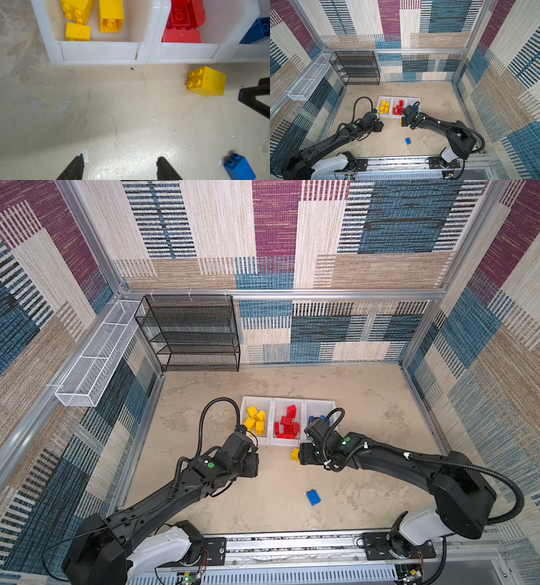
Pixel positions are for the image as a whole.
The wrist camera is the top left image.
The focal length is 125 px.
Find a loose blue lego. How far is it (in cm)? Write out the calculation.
Location: (239, 171)
Edges: (230, 177), (250, 165)
Size in the image = √((250 - 230)² + (177 - 165)²) = 23 px
Physical size ≈ 3.5 cm
Depth = focal length · physical size / size in the image = 125 · 3.5 / 23 = 19.0 cm
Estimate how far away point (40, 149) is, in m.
0.160
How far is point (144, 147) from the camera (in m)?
0.186
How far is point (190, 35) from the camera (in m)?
0.180
